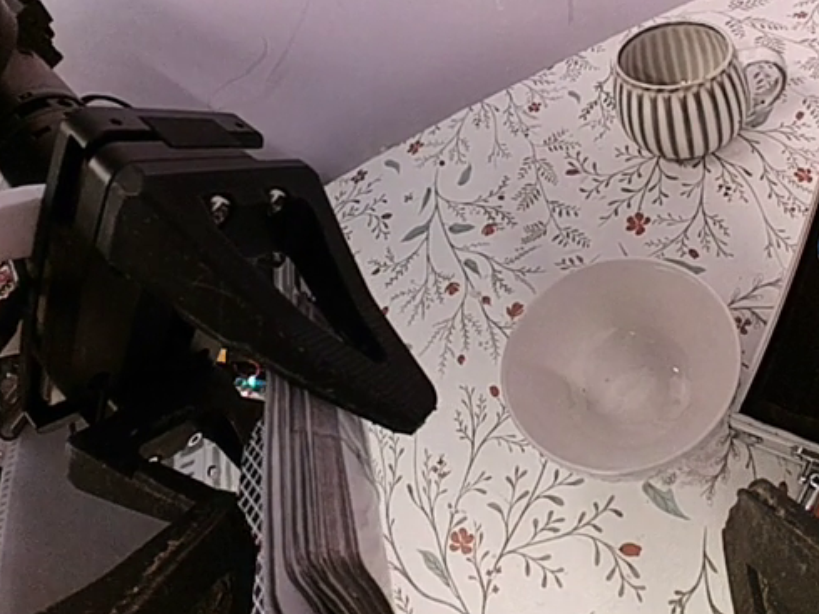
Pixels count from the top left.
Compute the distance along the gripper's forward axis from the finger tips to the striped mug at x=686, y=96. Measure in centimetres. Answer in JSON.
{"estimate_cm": 29.3}
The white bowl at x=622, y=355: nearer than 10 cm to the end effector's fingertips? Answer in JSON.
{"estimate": false}
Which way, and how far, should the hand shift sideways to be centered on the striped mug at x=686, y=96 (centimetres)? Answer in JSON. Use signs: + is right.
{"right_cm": 13.3}
